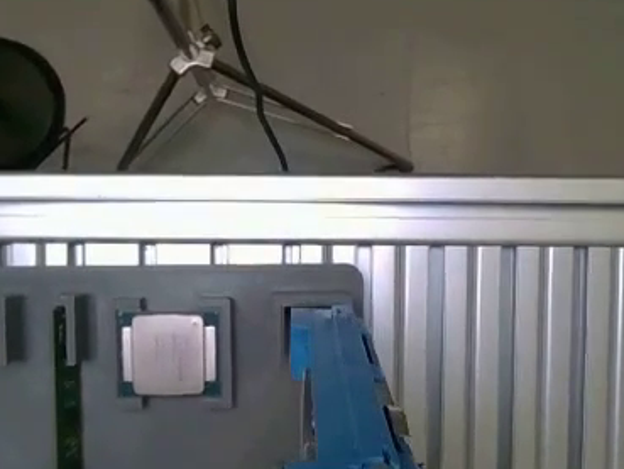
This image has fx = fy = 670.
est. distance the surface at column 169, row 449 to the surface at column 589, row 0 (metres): 1.18
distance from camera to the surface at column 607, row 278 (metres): 0.38
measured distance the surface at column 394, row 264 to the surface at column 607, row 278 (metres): 0.12
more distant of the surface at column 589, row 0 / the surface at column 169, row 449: surface at column 589, row 0
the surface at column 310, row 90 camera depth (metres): 1.19
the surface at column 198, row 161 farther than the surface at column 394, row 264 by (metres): 0.76
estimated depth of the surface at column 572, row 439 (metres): 0.38
